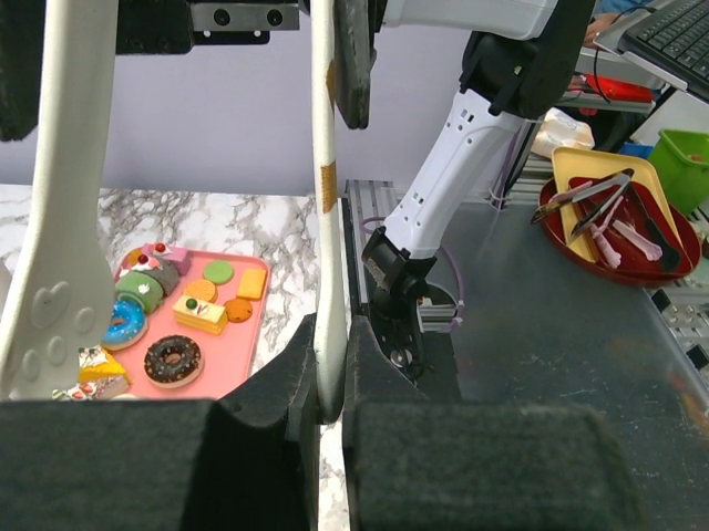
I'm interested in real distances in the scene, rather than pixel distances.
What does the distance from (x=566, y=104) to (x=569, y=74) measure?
936mm

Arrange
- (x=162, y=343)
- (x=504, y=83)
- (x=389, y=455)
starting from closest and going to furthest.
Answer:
(x=389, y=455), (x=504, y=83), (x=162, y=343)

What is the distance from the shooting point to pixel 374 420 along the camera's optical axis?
33 millimetres

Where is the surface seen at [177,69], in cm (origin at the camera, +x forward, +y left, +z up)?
(65.9, 27.6, 31.0)

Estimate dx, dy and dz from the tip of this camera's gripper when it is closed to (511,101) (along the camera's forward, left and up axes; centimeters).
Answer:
(25.5, -15.0, 17.8)

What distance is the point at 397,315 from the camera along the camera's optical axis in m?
0.618

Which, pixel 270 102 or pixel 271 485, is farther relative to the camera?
pixel 270 102

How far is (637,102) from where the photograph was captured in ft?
4.035

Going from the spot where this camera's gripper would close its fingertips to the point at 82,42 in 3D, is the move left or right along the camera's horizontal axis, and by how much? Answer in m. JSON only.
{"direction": "left", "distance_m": 0.063}

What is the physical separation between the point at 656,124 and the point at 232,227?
256.8 cm

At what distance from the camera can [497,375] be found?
1.986 ft

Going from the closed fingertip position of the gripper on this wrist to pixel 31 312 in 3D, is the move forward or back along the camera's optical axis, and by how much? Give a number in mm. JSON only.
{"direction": "back", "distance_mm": 43}

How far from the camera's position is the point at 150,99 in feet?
2.263

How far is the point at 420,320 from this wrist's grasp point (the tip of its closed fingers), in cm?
51.0

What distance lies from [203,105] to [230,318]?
1.179 ft

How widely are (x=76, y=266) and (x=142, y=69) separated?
668 millimetres

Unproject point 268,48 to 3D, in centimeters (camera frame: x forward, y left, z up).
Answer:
(64.7, 13.4, 33.5)

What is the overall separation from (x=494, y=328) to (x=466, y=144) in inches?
12.61

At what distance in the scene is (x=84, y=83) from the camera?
0.361 ft

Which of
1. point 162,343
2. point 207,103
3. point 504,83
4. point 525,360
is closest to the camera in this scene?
point 504,83

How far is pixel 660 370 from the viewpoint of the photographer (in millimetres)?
646

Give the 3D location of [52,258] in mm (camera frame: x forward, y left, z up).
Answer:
(110, 78, 3)

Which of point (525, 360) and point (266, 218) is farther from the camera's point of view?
point (266, 218)

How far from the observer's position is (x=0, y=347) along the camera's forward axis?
100 mm

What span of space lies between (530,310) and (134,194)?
27.67 inches

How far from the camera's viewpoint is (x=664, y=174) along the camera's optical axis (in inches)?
83.12

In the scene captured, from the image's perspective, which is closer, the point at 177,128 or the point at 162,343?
the point at 162,343
